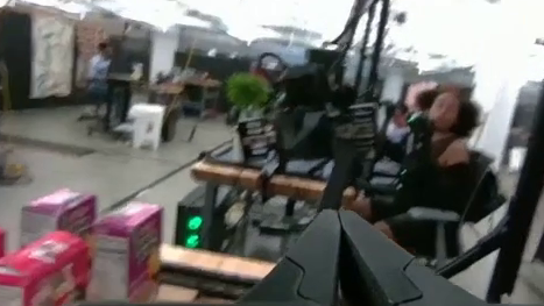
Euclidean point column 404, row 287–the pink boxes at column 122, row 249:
0.38m.
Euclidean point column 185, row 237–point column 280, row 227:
0.75m.
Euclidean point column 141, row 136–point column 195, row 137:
0.79m.
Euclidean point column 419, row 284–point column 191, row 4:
5.85m.
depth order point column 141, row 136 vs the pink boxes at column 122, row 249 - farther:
Point column 141, row 136.
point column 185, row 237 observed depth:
2.29m.
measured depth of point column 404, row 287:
0.06m.
